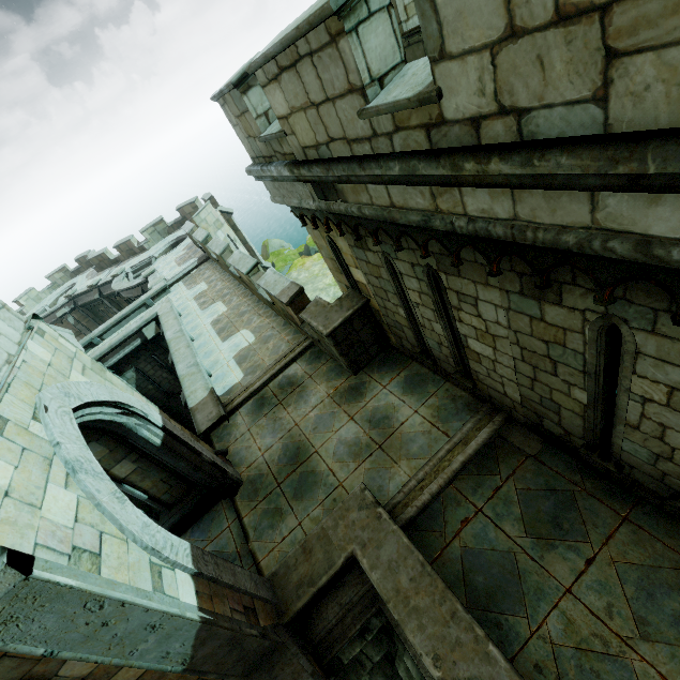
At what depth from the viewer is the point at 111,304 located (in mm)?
29286

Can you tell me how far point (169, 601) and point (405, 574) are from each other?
279 centimetres

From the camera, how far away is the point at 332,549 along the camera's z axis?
5.06m

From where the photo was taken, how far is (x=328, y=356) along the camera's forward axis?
9173 millimetres

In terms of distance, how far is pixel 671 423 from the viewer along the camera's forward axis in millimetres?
3253

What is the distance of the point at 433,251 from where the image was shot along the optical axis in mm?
4403

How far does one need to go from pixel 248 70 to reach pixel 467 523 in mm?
6970

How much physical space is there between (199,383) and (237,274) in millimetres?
5558

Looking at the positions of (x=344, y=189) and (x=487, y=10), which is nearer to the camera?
(x=487, y=10)

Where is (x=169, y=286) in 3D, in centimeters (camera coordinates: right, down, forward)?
(-1012, -317, 2037)

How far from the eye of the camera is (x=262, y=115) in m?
5.50

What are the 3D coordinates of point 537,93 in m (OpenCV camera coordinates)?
(1.18, -1.48, 2.06)

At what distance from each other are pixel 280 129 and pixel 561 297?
4.38 meters

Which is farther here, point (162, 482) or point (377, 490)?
point (162, 482)

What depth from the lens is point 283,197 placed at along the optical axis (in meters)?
6.69

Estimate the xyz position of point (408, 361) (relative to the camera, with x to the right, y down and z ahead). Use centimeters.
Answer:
(156, 49, 780)

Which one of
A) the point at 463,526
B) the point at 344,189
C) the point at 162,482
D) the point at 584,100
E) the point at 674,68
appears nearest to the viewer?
the point at 674,68

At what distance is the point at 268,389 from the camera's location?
9.31 m

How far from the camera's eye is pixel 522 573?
14.7 feet

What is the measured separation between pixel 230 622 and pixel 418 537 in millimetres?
2835

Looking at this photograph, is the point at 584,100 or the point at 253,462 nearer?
the point at 584,100

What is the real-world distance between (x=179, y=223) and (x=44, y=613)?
32123 mm

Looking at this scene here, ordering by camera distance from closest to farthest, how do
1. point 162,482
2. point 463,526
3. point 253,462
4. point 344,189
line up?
point 344,189 < point 463,526 < point 162,482 < point 253,462
